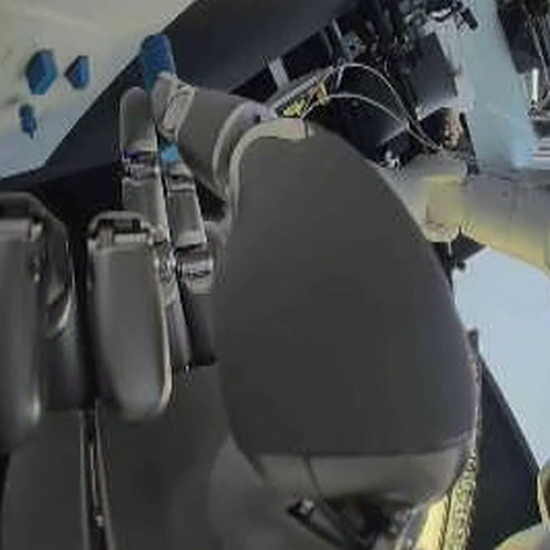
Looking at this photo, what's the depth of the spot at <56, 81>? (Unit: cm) 15.7 centimetres
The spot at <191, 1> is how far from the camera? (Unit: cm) 18.9 centimetres
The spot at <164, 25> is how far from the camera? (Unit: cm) 20.0 centimetres
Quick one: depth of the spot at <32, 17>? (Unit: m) 0.089 metres
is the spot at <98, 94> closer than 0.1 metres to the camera nope
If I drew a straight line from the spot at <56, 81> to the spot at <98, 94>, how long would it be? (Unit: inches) 3.1 inches
